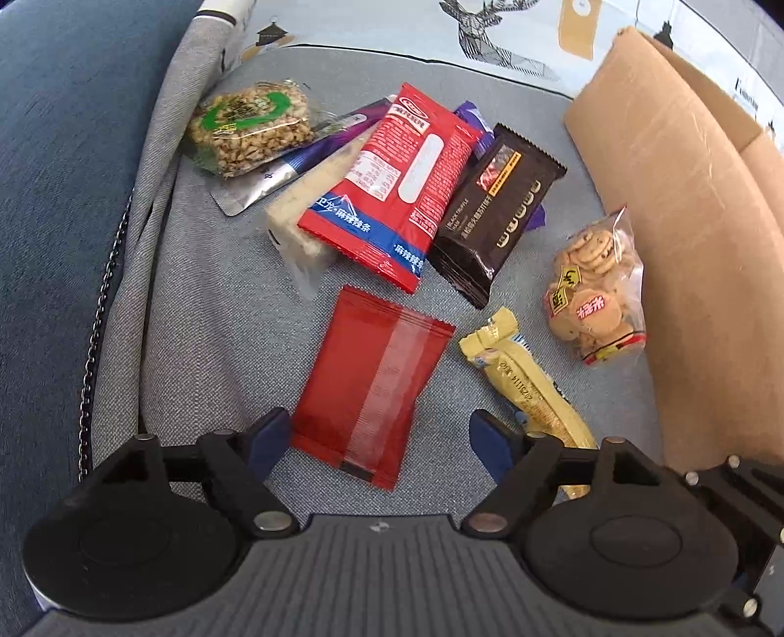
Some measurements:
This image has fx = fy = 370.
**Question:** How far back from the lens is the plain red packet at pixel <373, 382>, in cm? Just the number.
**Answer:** 15.7

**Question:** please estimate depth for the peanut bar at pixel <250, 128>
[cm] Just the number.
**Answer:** 17.8

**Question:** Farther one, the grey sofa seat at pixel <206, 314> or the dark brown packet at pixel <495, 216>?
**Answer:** dark brown packet

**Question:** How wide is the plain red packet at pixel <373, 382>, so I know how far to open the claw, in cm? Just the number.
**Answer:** 4.9

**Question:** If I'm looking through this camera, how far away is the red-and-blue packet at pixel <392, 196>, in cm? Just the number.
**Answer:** 17.5

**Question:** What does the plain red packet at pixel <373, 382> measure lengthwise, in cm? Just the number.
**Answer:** 7.7

